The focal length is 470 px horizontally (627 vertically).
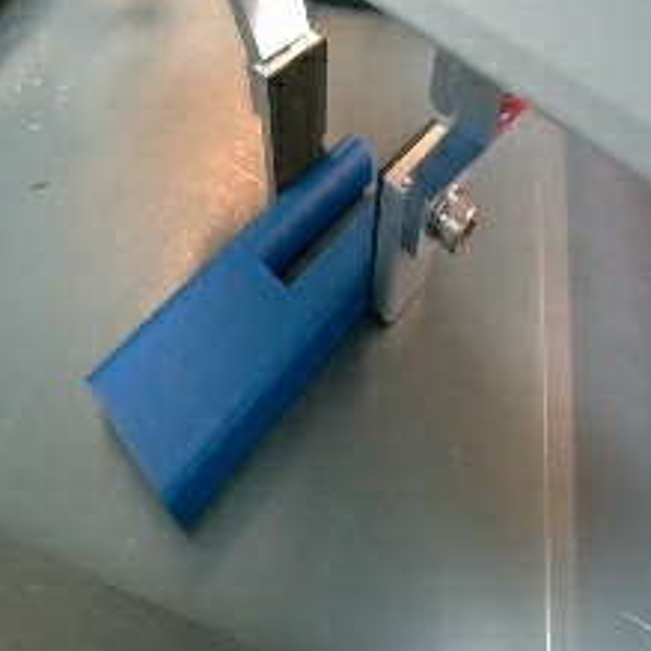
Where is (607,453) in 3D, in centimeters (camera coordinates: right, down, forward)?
(7.3, 2.5, 11.9)

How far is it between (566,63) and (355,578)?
87mm

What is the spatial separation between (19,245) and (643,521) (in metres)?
0.194

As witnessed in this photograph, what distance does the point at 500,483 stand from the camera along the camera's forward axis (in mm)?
116

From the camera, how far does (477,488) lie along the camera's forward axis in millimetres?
116

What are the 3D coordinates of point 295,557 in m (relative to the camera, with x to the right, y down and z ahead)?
(-0.007, 0.041, 0.110)

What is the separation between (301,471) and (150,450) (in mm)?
38

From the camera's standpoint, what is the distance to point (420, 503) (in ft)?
0.376

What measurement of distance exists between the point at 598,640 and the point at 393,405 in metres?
0.060

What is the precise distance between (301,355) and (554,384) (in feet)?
0.230

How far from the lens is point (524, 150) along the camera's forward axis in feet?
0.561

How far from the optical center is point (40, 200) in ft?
0.540

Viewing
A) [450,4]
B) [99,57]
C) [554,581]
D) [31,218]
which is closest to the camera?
[450,4]

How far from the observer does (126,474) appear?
119 mm

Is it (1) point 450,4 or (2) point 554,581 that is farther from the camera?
(2) point 554,581

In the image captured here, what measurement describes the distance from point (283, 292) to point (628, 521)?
0.097 m

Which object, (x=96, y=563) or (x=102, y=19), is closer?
(x=96, y=563)

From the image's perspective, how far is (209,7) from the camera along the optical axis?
8.71 inches

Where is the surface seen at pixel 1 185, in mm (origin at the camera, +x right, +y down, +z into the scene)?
(-120, -39, 168)

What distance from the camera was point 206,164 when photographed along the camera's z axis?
0.171 metres

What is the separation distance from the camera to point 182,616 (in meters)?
0.103

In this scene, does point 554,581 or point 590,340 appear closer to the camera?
point 554,581

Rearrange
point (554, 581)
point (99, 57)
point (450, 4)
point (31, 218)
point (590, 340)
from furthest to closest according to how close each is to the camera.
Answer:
1. point (99, 57)
2. point (31, 218)
3. point (590, 340)
4. point (554, 581)
5. point (450, 4)
